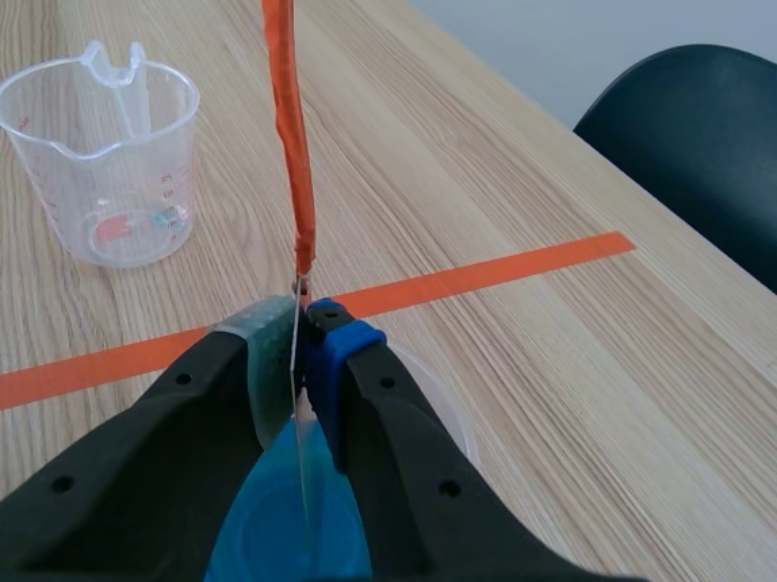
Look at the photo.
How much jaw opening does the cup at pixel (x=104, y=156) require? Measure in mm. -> 90mm
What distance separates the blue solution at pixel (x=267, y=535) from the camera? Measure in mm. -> 206mm
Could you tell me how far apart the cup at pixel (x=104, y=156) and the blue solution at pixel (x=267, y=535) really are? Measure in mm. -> 173mm
